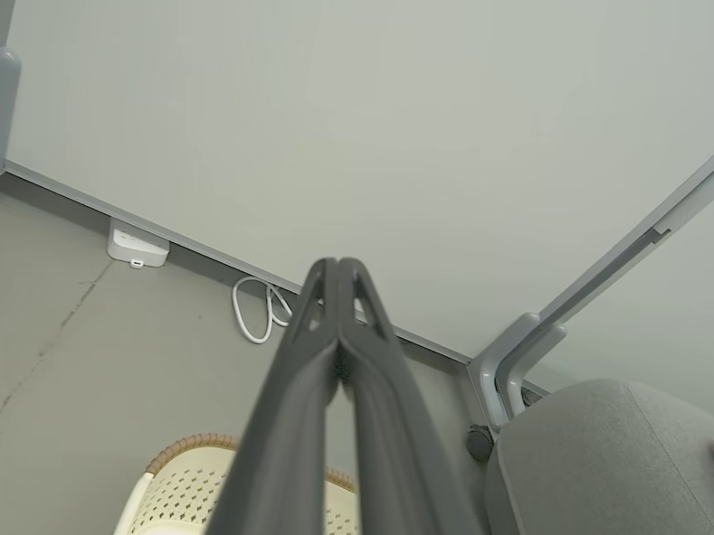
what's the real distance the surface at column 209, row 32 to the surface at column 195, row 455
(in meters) 0.485 meters
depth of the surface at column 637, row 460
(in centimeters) 53.2 centimeters
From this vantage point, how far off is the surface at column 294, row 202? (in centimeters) 68.6 centimeters
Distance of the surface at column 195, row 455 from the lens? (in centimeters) 42.5 centimeters
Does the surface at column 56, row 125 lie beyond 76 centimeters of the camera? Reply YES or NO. NO
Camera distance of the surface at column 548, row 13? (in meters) 0.537 meters
